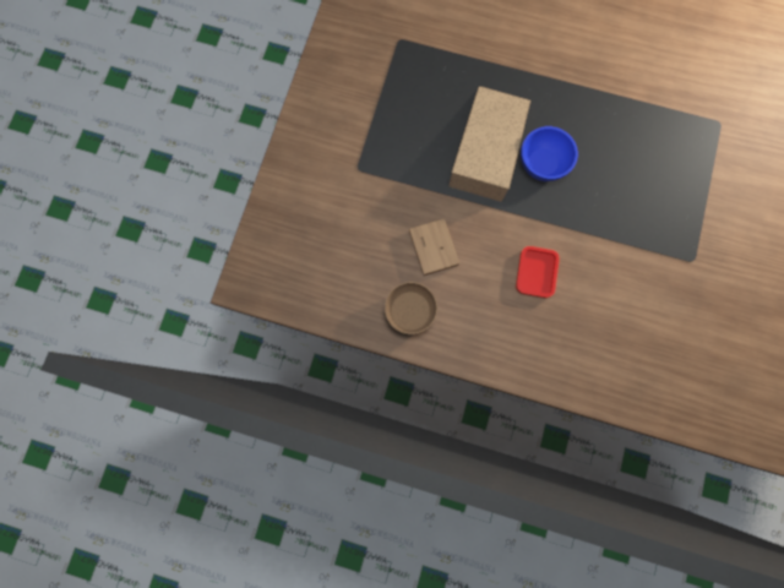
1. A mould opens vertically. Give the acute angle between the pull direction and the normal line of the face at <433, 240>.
1 degree
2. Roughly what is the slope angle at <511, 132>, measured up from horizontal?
17 degrees
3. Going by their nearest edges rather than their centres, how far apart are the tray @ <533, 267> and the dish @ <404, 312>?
13.7 centimeters
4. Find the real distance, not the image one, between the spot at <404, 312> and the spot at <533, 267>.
22.5 centimeters
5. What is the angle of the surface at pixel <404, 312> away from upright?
90 degrees
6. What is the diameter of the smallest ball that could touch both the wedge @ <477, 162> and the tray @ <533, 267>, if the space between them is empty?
8.9 centimeters
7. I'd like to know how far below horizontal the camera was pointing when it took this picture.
79 degrees
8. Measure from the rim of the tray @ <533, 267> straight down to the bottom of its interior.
1.0 centimeters
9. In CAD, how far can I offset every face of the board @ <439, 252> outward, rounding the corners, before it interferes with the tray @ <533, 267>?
9.7 centimeters
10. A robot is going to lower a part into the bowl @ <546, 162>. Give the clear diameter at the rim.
8.5 centimeters
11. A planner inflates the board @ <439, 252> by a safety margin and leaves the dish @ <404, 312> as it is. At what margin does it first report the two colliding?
2.3 centimeters
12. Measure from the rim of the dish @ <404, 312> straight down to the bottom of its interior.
3.3 centimeters
